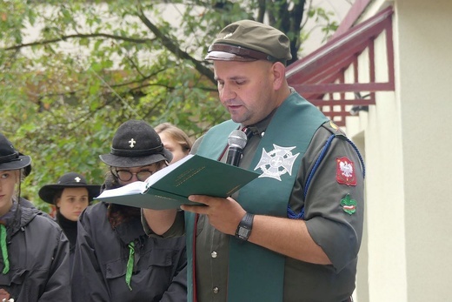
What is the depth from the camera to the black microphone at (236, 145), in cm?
700.8
